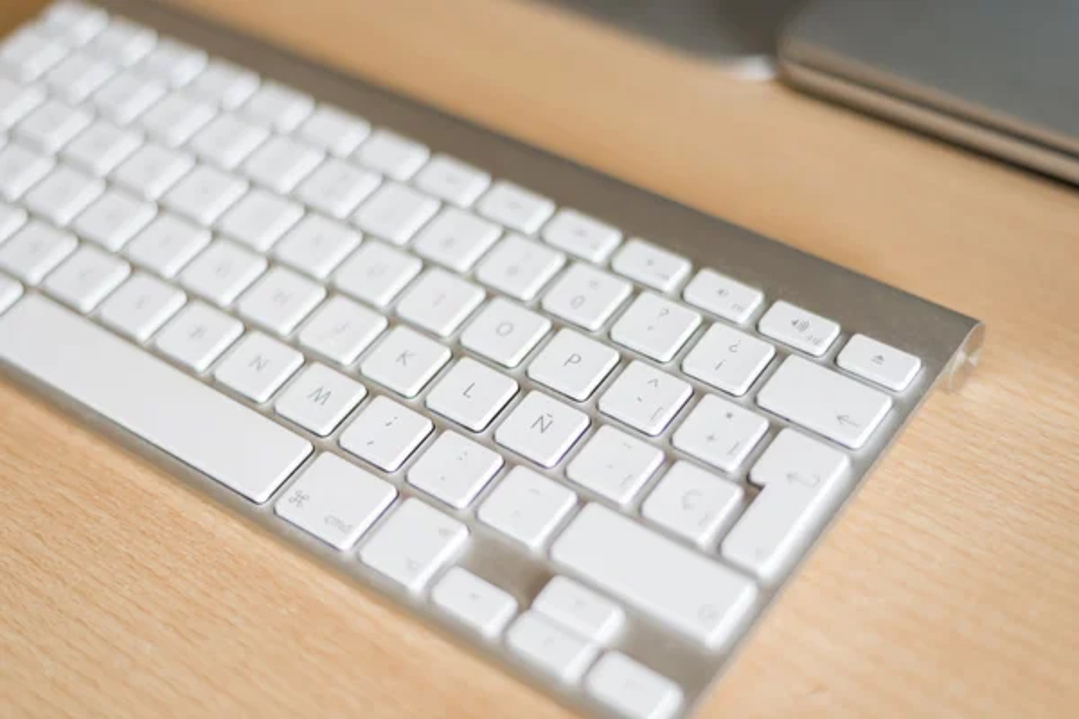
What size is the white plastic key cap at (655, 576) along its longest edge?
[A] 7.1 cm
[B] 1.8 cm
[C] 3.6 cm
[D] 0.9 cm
C
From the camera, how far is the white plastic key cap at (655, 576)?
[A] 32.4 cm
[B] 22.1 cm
A
